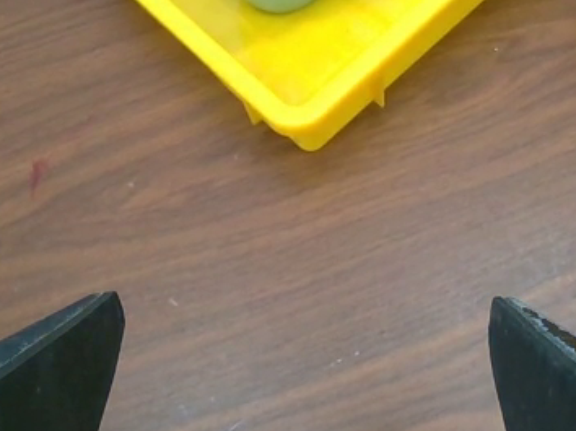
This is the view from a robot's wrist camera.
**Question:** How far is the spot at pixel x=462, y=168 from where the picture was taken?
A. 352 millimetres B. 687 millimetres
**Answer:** A

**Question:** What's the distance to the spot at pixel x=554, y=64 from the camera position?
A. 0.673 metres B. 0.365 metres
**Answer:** B

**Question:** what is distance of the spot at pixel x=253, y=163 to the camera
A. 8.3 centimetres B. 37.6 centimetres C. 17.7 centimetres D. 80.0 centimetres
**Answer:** B

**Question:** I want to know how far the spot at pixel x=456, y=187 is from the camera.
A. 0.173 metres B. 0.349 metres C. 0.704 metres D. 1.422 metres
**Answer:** B

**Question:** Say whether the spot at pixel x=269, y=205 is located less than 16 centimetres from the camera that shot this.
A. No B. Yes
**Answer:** A

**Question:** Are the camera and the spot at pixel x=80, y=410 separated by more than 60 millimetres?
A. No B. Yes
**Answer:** B

